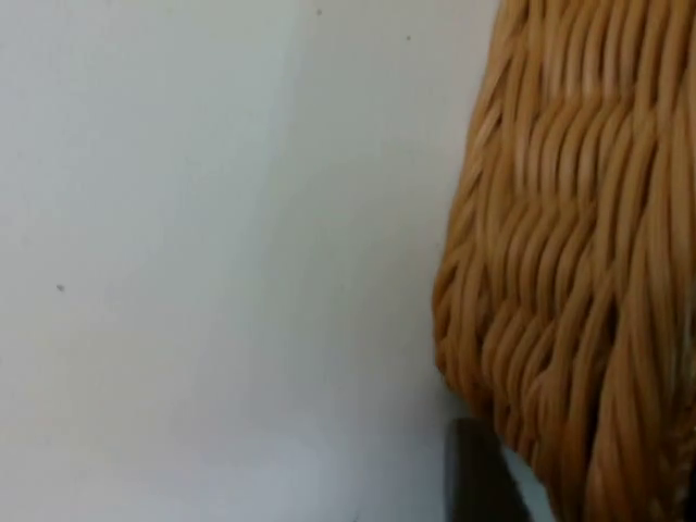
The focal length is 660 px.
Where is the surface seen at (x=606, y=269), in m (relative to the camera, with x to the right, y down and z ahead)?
(0.044, -0.001, 0.116)

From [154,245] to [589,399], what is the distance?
7.9 cm

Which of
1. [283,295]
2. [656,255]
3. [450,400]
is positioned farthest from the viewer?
[450,400]

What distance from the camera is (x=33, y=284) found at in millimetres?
103

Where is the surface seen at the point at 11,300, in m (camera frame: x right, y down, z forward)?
(-0.051, 0.004, 0.101)

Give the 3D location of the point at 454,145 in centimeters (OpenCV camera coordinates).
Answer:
(2.3, -2.9, 15.1)

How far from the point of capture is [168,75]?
0.362ft

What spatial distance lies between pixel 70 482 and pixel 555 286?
92 millimetres

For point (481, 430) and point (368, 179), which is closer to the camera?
point (481, 430)

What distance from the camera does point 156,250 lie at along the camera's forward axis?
113 millimetres

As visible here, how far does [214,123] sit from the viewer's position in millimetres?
116

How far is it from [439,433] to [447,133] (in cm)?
7.2

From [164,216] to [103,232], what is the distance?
1.0 centimetres

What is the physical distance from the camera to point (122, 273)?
11.0 cm

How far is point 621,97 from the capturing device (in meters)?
0.124

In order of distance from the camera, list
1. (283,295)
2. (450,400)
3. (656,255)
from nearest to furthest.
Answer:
(656,255)
(283,295)
(450,400)

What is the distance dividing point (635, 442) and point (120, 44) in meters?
0.102

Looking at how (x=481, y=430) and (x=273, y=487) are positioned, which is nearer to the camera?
(x=481, y=430)

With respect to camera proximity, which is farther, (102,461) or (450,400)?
(450,400)

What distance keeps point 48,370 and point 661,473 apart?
9.7cm

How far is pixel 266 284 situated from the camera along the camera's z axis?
0.128 metres

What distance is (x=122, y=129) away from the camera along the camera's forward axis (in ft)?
0.353

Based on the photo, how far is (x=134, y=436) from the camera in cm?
11.6
